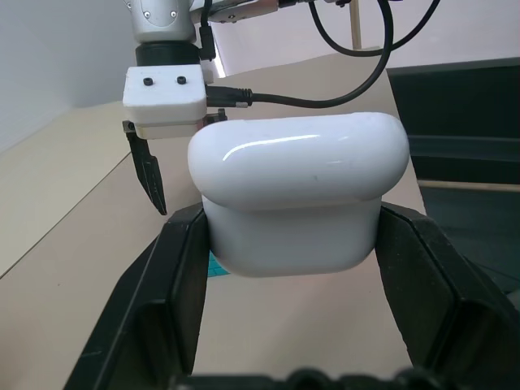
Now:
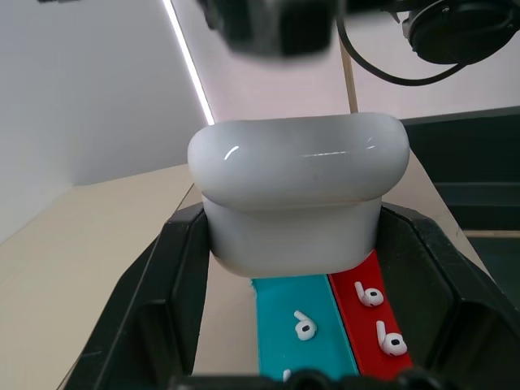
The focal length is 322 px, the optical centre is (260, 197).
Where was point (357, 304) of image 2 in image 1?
hidden
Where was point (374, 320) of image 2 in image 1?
hidden
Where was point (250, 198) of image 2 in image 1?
moved
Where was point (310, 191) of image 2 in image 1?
moved
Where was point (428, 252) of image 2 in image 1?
on the gripper
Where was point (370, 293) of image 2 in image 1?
hidden
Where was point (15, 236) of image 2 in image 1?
[17, 145]
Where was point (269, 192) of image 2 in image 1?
moved
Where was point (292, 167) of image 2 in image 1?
moved
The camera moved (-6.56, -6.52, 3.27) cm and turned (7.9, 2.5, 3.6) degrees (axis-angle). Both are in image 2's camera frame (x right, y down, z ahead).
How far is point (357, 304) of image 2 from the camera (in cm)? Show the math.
In image 1: hidden, so can't triangulate
Estimated depth ~ 26.5 cm
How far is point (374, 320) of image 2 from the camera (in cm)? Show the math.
In image 1: hidden, so can't triangulate
Estimated depth ~ 24.6 cm
